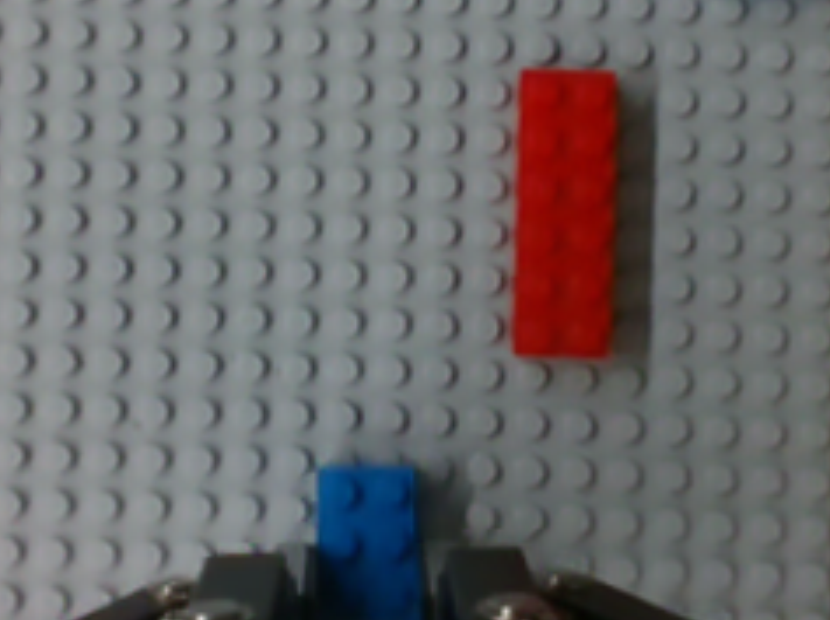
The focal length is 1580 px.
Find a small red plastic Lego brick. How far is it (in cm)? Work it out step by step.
Pixel: (569, 99)
Opposite edges: (562, 355), (568, 71)
Span in the image = sqrt((568 - 562)^2 + (355 - 71)^2) = 284 px
True span ≈ 4.6 cm
Depth = focal length * true span / span in the image = 1580 * 4.6 / 284 = 25.6 cm
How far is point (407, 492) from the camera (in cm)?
25.8
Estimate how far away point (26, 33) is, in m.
0.268
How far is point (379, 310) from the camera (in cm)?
26.8
